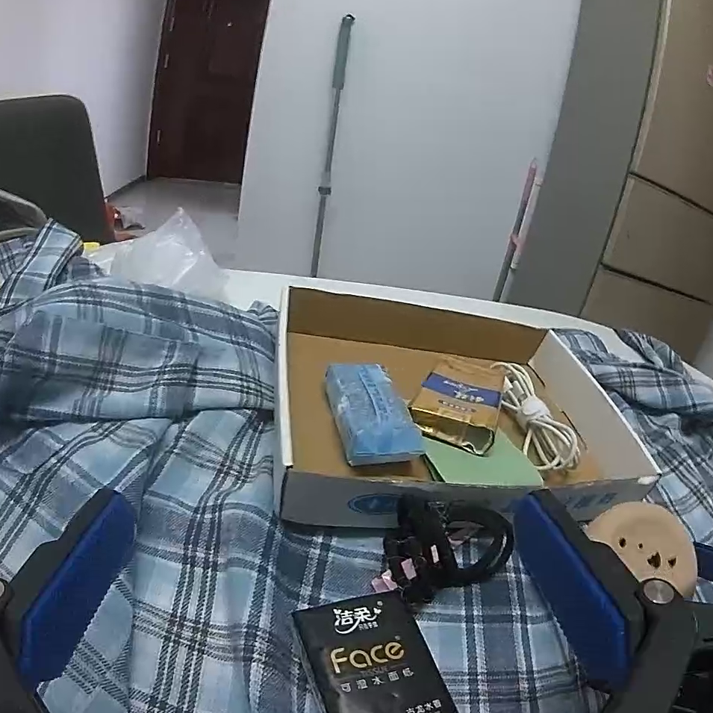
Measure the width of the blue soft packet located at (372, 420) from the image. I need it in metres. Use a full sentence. The blue soft packet located at (372, 420) is roughly 0.04 m across.
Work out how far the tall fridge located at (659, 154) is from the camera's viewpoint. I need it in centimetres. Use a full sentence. The tall fridge located at (659, 154) is at a depth of 79 cm.
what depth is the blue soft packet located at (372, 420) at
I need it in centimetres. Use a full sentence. The range from the camera to the blue soft packet located at (372, 420) is 24 cm.
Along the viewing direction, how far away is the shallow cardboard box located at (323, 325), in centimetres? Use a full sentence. The z-distance from the camera to the shallow cardboard box located at (323, 325) is 35 cm.
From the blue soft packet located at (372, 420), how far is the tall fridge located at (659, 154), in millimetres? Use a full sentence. The straight-line distance between the blue soft packet located at (372, 420) and the tall fridge located at (659, 154) is 1072 mm.
